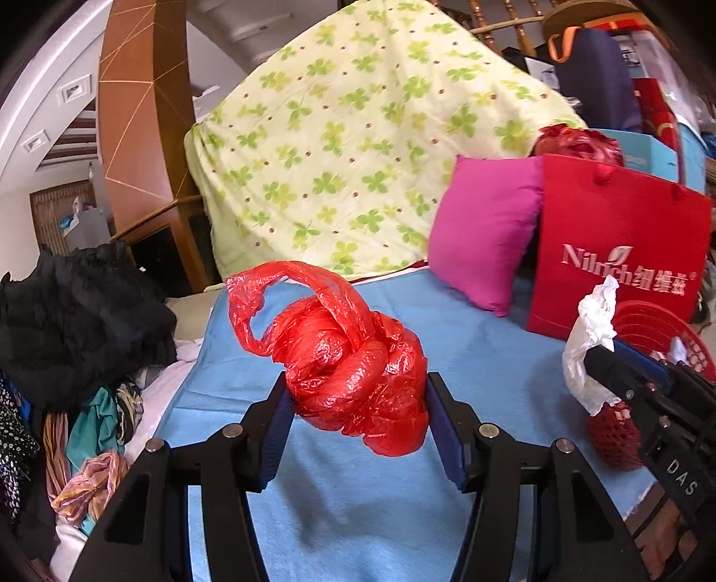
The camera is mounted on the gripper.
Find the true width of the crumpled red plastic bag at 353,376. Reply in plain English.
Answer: roughly 5.0 cm
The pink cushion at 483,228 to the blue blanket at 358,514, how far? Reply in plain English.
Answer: Around 57.3 cm.
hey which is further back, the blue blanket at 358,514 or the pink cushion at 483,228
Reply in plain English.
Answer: The pink cushion is the farther one.
